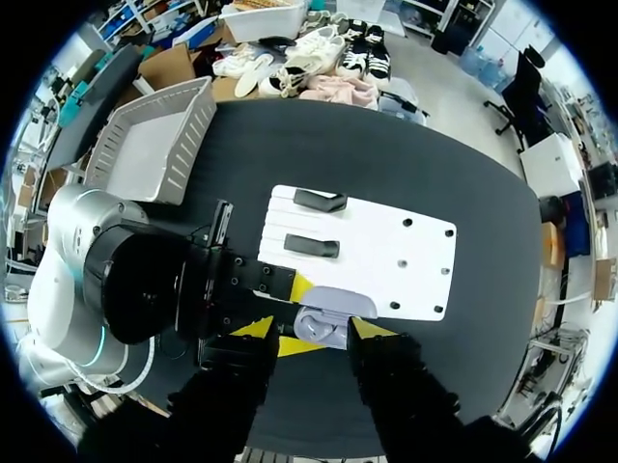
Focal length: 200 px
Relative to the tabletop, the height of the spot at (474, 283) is 0 mm.
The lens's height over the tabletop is 284 mm.
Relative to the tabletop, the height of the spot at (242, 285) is 150 mm.
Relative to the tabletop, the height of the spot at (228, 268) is 151 mm.
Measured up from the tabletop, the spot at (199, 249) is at 160 mm.
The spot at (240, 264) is 153 mm above the tabletop.
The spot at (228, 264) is 151 mm above the tabletop.
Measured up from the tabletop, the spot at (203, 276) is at 158 mm.
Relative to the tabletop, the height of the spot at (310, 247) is 34 mm.
